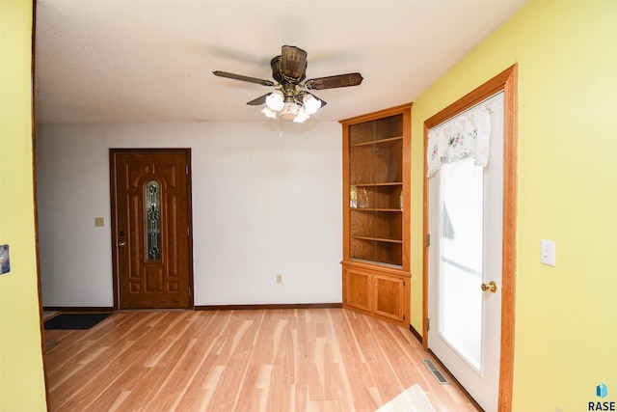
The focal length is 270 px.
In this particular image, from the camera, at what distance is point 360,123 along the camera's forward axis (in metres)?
3.41

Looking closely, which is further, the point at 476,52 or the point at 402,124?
the point at 402,124

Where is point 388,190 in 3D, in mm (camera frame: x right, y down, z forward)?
(977, -189, 3309)

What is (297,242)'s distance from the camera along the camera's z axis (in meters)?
3.56

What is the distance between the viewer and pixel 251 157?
3.54 metres

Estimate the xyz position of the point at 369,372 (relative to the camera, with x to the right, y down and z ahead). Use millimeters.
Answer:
(502, 1369, 2211)

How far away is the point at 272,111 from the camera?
2066 millimetres

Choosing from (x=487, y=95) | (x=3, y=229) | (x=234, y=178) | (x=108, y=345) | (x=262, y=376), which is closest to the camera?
(x=3, y=229)

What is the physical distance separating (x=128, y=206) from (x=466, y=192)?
3.87m

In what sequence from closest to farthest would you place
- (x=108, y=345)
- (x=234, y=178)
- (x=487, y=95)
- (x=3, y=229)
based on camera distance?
1. (x=3, y=229)
2. (x=487, y=95)
3. (x=108, y=345)
4. (x=234, y=178)

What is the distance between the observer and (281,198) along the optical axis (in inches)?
140

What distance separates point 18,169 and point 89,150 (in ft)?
9.33

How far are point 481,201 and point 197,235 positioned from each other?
3178 millimetres

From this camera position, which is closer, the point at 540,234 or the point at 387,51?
the point at 540,234

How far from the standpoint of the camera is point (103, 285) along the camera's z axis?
11.7 feet

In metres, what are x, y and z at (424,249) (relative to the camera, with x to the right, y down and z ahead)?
(1.12, 0.42, 2.61)

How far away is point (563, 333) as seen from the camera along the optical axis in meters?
1.21

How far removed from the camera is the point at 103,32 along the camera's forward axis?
1.60m

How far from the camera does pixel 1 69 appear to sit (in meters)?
1.17

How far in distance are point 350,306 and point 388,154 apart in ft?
6.45

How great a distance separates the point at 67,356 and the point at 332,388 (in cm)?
247

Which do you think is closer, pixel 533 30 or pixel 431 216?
pixel 533 30

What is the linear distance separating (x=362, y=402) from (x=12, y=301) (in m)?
2.06
